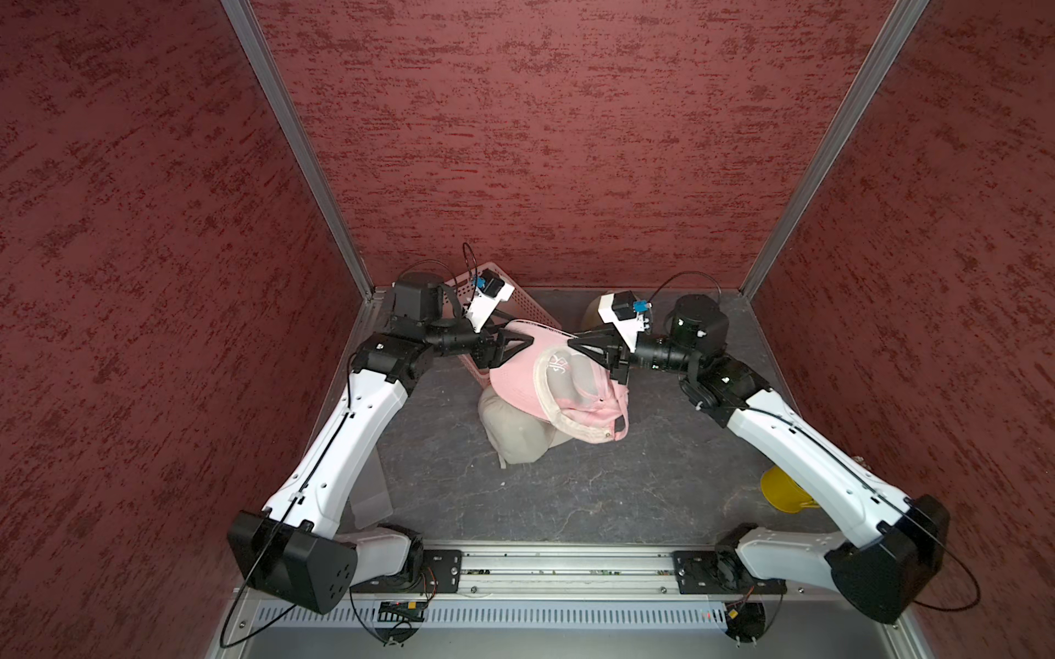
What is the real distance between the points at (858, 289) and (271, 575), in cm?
110.4
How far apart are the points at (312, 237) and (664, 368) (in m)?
0.891
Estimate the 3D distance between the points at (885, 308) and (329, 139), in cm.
122.8
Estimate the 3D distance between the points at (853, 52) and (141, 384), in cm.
134.5
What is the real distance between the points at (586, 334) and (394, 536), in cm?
44.1
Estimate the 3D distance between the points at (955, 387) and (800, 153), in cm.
58.7
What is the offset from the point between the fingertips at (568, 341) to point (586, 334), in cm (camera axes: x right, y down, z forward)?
2.7, -1.2, -1.9
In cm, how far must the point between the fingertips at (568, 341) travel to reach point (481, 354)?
14.3
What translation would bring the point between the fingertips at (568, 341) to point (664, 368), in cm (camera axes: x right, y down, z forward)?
13.9, 3.8, -5.6
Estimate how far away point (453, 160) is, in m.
0.946
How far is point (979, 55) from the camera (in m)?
0.613
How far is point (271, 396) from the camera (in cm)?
83.1
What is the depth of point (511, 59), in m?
0.779
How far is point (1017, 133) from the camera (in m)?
0.564
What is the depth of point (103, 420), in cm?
51.2
